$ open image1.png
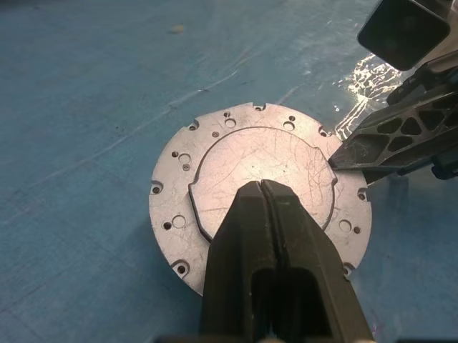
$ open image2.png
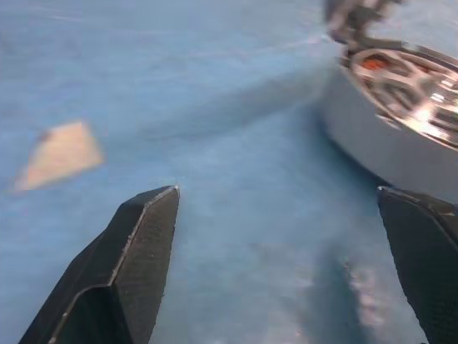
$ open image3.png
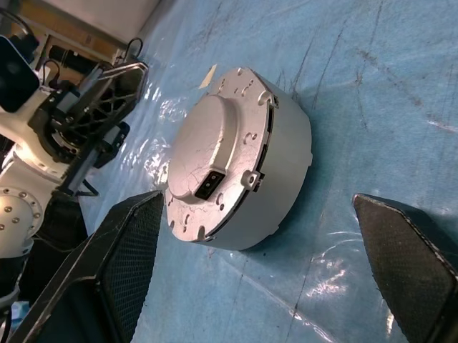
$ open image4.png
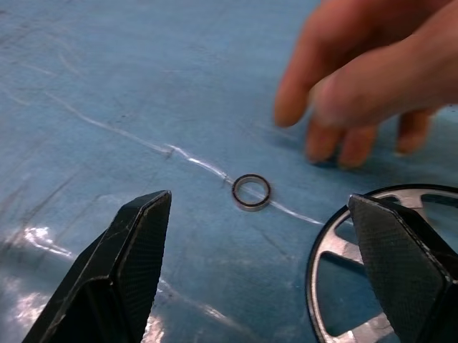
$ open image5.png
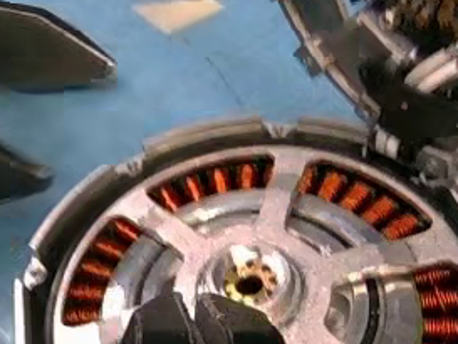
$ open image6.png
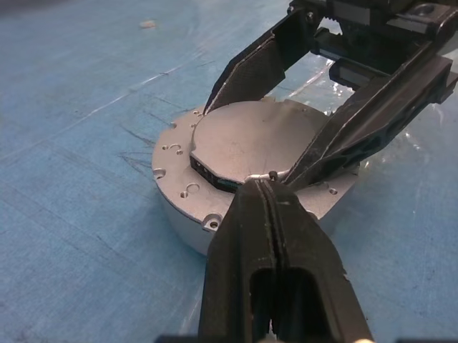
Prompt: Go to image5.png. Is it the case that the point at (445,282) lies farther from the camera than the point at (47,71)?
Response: nope

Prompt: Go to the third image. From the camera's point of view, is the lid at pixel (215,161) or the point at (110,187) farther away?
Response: the point at (110,187)

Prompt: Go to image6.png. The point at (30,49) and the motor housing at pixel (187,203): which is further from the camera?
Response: the point at (30,49)

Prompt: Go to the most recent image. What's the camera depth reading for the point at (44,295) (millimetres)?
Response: ~118 millimeters

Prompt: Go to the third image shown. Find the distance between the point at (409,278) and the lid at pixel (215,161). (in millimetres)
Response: ~72 millimeters

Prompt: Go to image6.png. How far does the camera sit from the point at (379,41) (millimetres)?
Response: ~122 millimeters

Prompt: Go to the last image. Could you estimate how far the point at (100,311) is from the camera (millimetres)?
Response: ~114 millimeters

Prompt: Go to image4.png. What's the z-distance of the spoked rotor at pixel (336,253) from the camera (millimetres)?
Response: ~126 millimeters

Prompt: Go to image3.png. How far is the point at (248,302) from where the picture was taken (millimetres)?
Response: ~134 millimeters

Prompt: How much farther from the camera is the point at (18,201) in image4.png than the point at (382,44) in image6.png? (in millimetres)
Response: 26 millimeters

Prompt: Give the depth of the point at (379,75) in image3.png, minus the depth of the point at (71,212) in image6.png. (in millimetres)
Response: -29 millimeters

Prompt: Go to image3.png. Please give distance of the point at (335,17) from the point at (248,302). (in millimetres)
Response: ~157 millimeters

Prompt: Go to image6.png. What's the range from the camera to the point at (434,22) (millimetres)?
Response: ~101 millimeters

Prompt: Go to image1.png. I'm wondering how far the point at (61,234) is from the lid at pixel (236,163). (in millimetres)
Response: ~96 millimeters

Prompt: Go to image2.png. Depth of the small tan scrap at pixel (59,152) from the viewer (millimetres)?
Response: ~122 millimeters

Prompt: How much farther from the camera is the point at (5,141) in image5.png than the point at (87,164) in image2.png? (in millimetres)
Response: 88 millimeters

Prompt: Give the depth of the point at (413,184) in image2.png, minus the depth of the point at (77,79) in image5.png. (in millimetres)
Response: -94 millimeters

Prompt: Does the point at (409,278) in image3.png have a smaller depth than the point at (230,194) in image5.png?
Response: yep

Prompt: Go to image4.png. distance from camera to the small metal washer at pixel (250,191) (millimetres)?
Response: ~147 millimeters

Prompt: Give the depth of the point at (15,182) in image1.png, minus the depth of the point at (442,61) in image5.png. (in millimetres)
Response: 31 millimeters

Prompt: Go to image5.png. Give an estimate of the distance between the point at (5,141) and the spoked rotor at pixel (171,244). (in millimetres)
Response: ~98 millimeters

